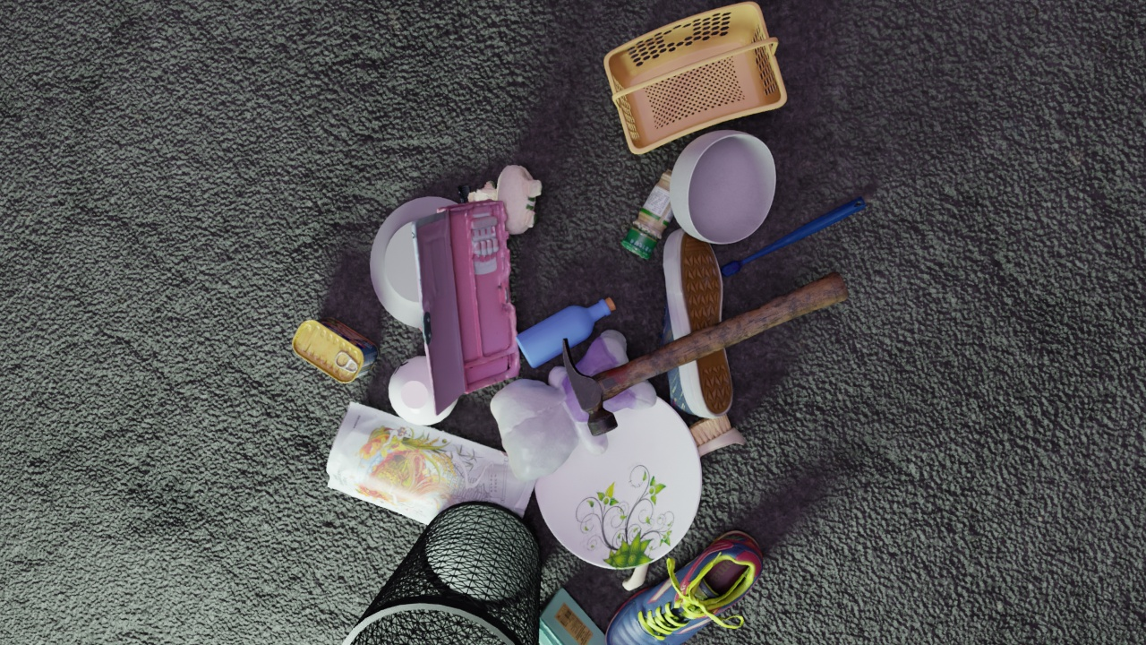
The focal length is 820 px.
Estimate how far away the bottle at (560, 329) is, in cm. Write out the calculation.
Edge pixels: (522, 353), (614, 303)
Physical size ≈ 13.3 cm
Size in the image = sqrt((614 - 522)^2 + (353 - 303)^2) = 105 px
Distance = focal length * physical size / size in the image = 820 * 13.3 / 105 = 103.9 cm
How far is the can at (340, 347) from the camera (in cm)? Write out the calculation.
Edge pixels: (298, 326), (369, 370)
Physical size ≈ 11.1 cm
Size in the image = sqrt((369 - 298)^2 + (370 - 326)^2) = 84 px
Distance = focal length * physical size / size in the image = 820 * 11.1 / 84 = 108.4 cm
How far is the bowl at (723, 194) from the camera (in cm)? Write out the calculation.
Edge pixels: (723, 130), (723, 244)
Physical size ≈ 13.6 cm
Size in the image = 244 - 130 = 114 px
Distance = focal length * physical size / size in the image = 820 * 13.6 / 114 = 97.8 cm
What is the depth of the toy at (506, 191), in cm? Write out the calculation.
Edge pixels: (485, 183), (534, 223)
Physical size ≈ 8.0 cm
Size in the image = sqrt((534 - 485)^2 + (223 - 183)^2) = 63 px
Distance = focal length * physical size / size in the image = 820 * 8.0 / 63 = 104.1 cm
